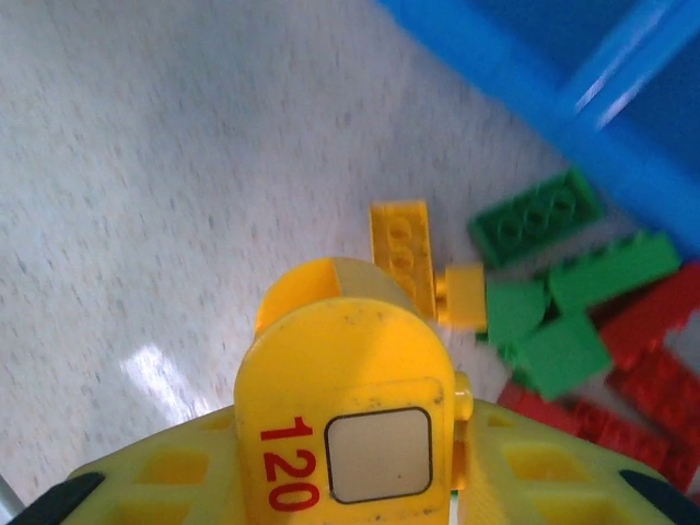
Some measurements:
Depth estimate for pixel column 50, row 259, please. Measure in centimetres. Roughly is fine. 26cm
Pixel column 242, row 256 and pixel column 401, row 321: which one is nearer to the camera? pixel column 401, row 321
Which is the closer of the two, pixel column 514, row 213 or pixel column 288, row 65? pixel column 514, row 213
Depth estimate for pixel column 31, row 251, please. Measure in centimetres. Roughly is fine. 27cm
